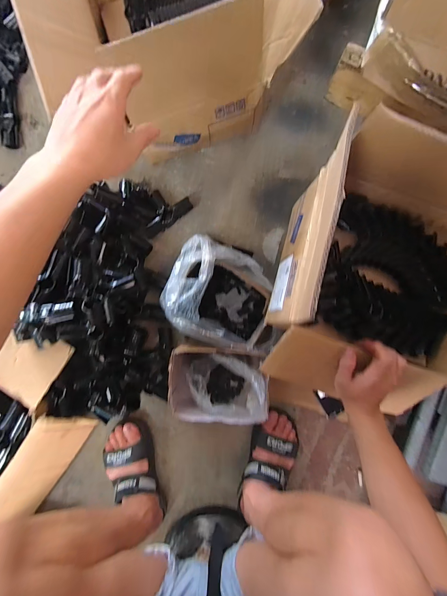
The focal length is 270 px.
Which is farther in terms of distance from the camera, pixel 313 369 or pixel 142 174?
pixel 142 174

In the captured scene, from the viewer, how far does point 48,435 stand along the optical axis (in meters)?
0.536

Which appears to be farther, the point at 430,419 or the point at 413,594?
the point at 430,419

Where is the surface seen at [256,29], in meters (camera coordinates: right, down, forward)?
(0.055, -0.444, 0.440)

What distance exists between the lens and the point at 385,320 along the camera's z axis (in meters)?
0.475

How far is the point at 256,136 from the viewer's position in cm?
66.3

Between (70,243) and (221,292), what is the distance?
0.334 meters

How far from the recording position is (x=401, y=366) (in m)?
0.428

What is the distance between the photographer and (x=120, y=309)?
528mm

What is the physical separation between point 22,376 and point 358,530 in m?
0.580

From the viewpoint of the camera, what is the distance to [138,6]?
557 millimetres

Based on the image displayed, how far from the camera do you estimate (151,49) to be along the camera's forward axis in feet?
1.471

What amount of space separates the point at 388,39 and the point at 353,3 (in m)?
0.402

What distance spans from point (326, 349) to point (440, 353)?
23.4cm

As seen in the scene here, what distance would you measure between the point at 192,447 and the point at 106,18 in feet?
3.215

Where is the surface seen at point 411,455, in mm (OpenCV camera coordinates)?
(423, 353, 597)

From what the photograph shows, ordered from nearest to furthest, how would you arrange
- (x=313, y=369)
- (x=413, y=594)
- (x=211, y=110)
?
1. (x=413, y=594)
2. (x=313, y=369)
3. (x=211, y=110)

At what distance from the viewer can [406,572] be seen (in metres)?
0.250

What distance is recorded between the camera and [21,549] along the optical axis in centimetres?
30.3

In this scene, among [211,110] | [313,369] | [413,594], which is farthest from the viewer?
[211,110]

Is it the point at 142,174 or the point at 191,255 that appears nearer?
the point at 191,255

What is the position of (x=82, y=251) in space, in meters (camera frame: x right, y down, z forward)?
(-0.296, -0.096, 0.558)
